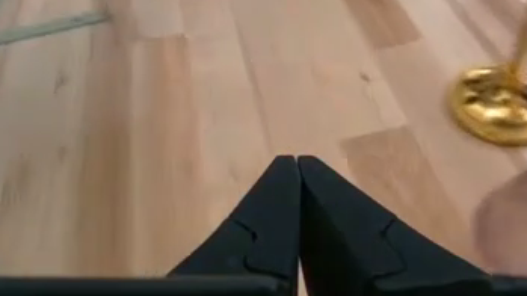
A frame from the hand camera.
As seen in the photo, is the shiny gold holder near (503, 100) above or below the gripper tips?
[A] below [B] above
[B] above
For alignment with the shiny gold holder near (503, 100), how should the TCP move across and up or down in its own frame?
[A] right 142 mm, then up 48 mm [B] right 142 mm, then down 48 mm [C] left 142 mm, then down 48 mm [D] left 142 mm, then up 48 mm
[B] right 142 mm, then down 48 mm
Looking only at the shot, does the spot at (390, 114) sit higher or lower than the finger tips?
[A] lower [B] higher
[B] higher
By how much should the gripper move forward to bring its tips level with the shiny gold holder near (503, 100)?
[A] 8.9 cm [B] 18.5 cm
[B] 18.5 cm
